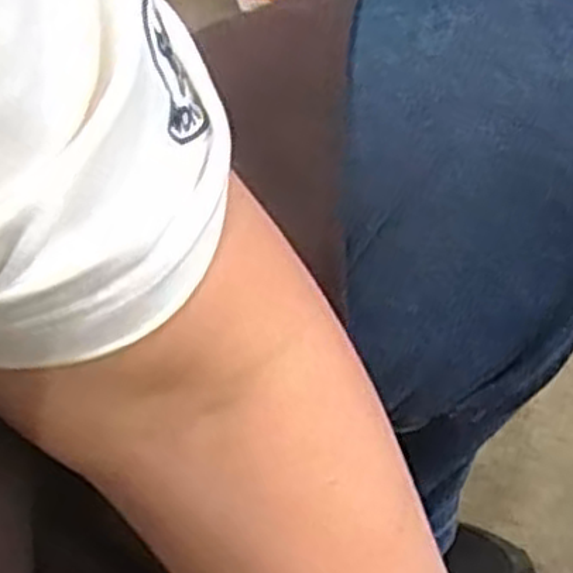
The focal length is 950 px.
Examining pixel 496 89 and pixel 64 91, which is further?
pixel 496 89

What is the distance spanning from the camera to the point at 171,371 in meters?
0.272

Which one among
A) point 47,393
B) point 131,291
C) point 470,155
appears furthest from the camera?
point 470,155

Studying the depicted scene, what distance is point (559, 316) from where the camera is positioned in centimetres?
34.1

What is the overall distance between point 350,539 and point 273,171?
5.11 inches

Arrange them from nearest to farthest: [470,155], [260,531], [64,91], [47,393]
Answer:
[64,91], [47,393], [260,531], [470,155]

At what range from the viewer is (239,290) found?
26.6 centimetres

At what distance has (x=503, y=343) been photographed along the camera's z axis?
34.3cm

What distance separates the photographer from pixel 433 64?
0.335 meters

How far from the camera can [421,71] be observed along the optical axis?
1.099 ft

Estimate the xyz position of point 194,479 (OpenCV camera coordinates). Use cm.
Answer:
(-2.8, 5.9, 28.9)

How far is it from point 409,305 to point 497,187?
5.1cm

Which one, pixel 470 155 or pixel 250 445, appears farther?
pixel 470 155

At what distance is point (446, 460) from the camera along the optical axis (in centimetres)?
44.1

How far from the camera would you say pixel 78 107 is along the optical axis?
0.215 m

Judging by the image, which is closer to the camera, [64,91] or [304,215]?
[64,91]

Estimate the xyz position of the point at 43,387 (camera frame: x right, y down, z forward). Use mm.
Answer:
(-63, 27, 259)

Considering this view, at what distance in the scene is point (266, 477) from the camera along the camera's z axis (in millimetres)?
285

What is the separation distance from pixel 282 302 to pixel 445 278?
0.248 feet

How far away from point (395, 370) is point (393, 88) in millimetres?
101

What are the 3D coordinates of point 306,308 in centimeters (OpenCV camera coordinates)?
(0.7, 0.7, 29.0)
